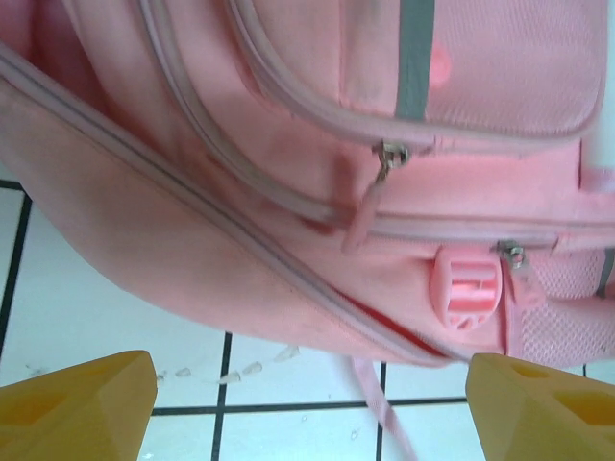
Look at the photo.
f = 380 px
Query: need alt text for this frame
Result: A pink backpack with zippers and a plastic buckle on a white tiled floor.
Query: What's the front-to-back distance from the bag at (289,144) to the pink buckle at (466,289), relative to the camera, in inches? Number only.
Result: 1.4
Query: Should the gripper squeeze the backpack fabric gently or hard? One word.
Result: Gently
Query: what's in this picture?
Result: A pink bag with several zips and a mesh side pocket lies on white tiles with dark grout, with two yellowish gripper fingers at the bottom corners.
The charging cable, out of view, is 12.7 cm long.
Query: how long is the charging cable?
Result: The charging cable is 12.7 cm long.
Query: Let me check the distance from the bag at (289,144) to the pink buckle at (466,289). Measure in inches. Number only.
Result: 4.1
